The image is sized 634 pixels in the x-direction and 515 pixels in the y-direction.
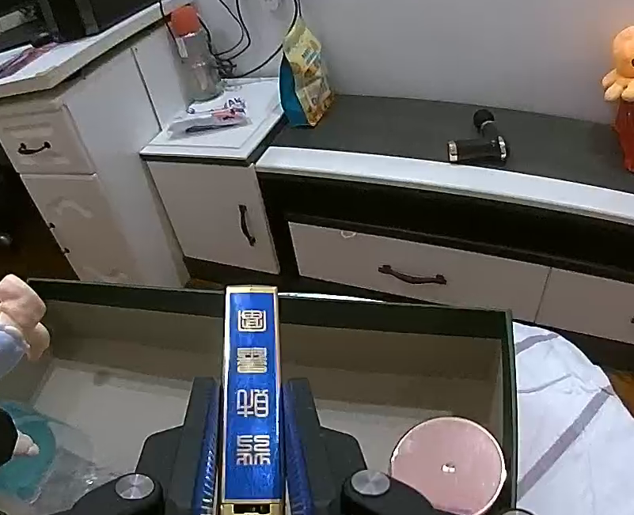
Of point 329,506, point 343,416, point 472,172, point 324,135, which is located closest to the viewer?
point 329,506

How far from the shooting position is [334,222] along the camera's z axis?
1052 millimetres

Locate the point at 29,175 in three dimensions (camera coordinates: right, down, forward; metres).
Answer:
(-0.702, -0.211, 1.047)

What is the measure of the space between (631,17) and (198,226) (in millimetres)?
1182

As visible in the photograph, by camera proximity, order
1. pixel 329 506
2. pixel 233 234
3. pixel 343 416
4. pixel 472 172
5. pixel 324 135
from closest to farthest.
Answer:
pixel 329 506 → pixel 343 416 → pixel 472 172 → pixel 324 135 → pixel 233 234

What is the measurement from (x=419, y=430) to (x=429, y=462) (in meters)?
0.01

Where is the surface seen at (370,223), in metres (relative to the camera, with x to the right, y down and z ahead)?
(0.112, -0.071, 1.027)

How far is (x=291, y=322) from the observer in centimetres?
24.1

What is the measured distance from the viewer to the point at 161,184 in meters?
1.16

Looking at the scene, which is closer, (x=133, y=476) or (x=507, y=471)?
(x=133, y=476)

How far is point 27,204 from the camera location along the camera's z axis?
180.6 centimetres

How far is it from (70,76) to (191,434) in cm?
103.7

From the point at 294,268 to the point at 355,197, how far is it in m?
0.30

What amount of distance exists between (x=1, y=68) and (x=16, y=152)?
23.0 cm

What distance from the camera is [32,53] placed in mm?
1003

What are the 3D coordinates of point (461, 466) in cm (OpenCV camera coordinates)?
(5.5, 7.6, 16.3)

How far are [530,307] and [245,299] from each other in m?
0.99

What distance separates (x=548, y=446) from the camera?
210 mm

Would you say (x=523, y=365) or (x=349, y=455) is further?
(x=523, y=365)

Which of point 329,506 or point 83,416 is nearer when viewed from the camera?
point 329,506

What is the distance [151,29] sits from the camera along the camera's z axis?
1.06 m

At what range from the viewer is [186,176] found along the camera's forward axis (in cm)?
110.3

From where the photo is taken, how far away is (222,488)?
9.5cm
